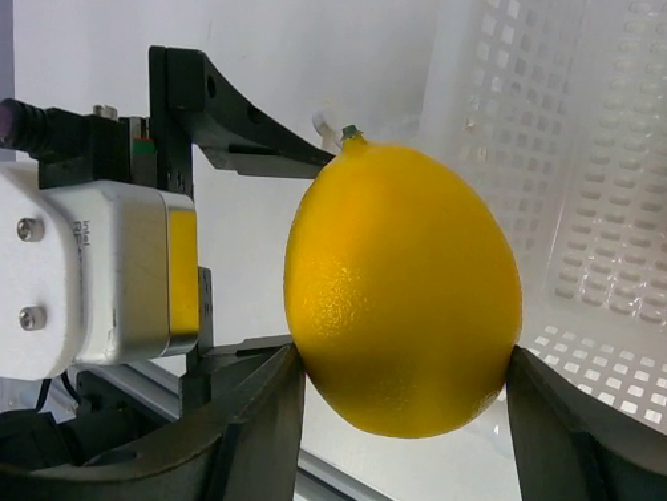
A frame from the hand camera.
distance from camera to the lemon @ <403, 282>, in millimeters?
123
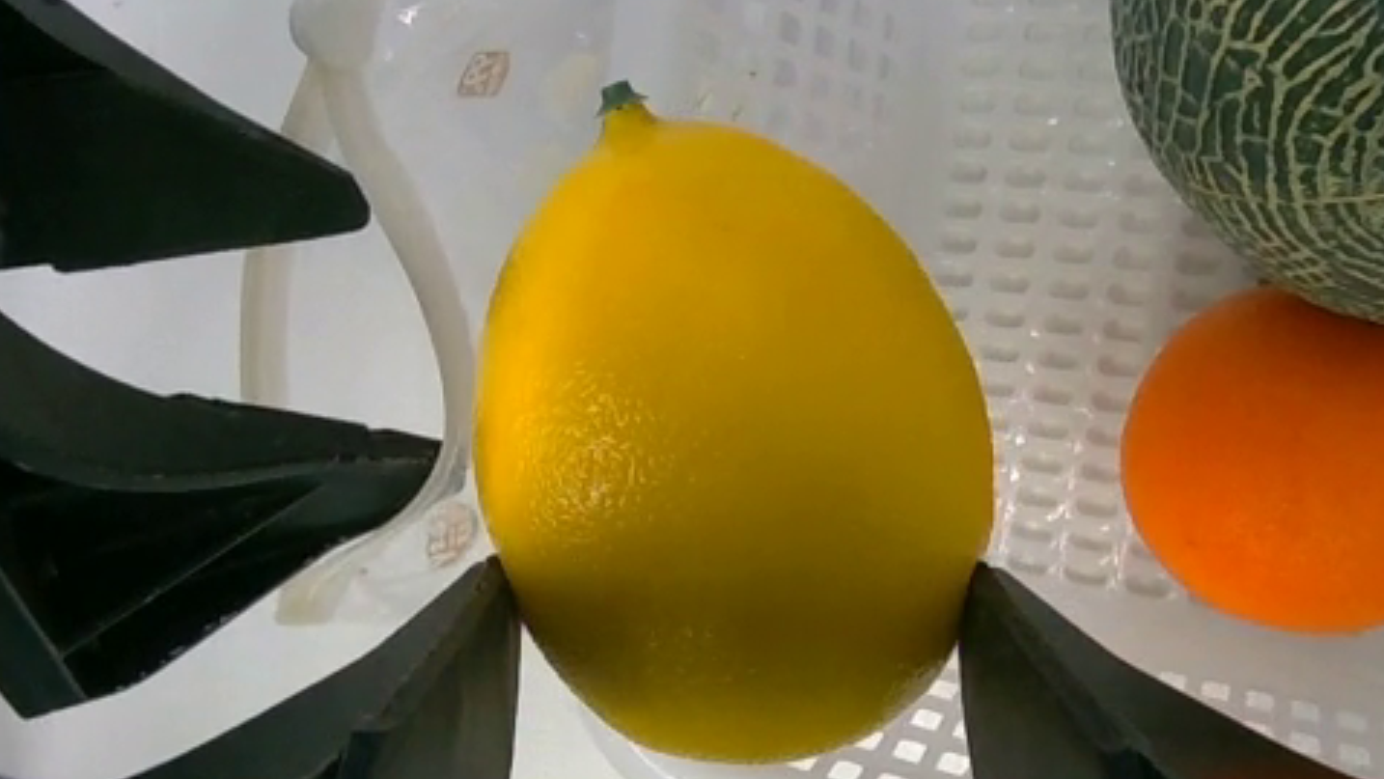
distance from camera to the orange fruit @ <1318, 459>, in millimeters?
216
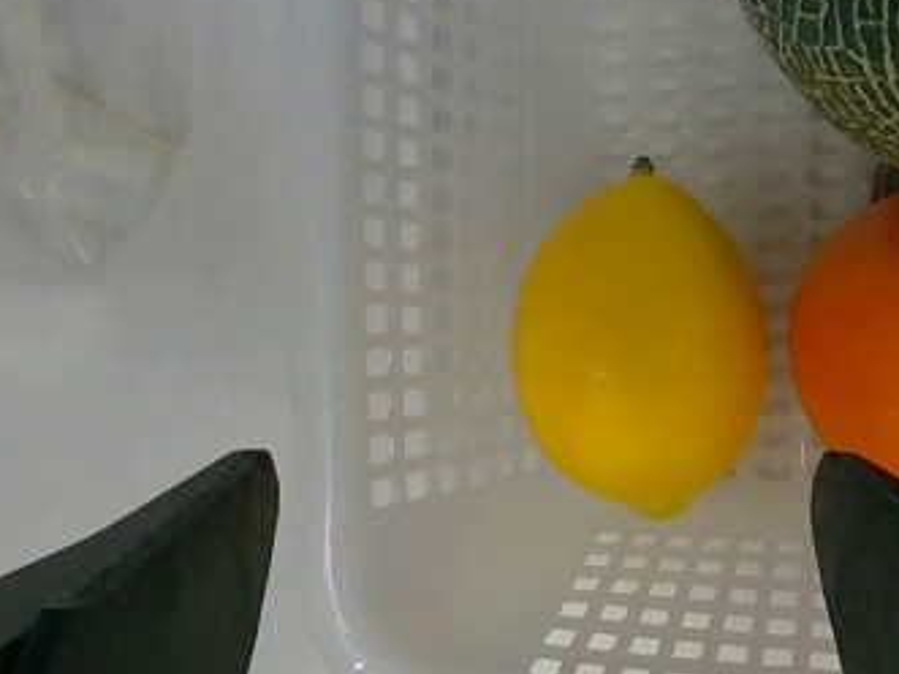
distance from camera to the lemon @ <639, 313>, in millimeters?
263
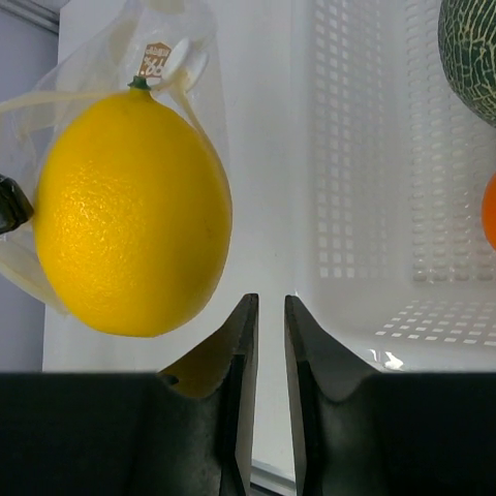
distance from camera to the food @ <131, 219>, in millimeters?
116
